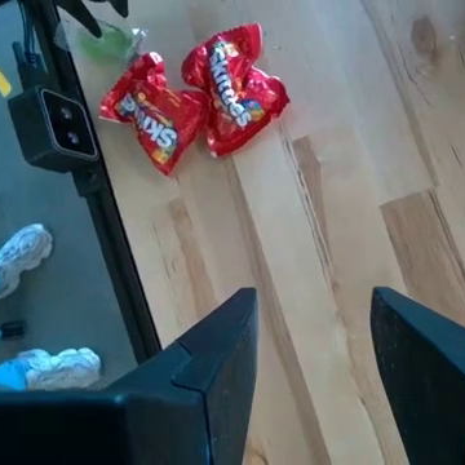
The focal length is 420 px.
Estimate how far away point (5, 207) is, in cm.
121.5
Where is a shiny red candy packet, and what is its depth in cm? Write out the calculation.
Position in the image: (248, 92)
Edge pixels: (214, 36), (254, 134)
Apparent size = sqrt((254 - 214)^2 + (134 - 36)^2) = 106 px
Real size: about 7.2 cm
Depth = focal length * real size / apparent size = 420 * 7.2 / 106 = 28.5 cm
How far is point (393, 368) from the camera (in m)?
0.090
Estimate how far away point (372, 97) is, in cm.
29.5
